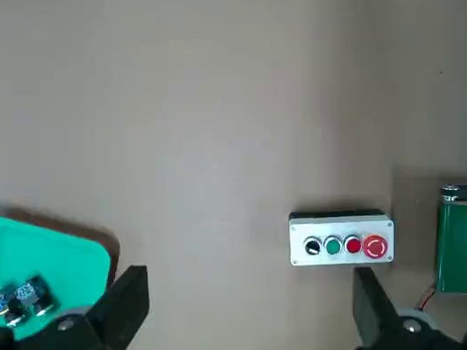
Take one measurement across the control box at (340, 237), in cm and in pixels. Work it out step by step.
Physical size ≈ 16.9 cm
Edge pixels: (290, 239), (393, 236)
Apparent size = √((393 − 290)² + (239 − 236)²) = 103 px
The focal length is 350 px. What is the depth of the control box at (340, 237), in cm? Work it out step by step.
Distance from the camera = focal length × physical size ÷ apparent size = 350 × 16.9 ÷ 103 = 57.4 cm
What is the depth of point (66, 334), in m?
0.092
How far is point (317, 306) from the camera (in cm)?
66.1
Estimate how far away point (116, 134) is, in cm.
62.8
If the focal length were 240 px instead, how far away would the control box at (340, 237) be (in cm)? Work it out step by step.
Distance from the camera = focal length × physical size ÷ apparent size = 240 × 16.9 ÷ 103 = 39.4 cm
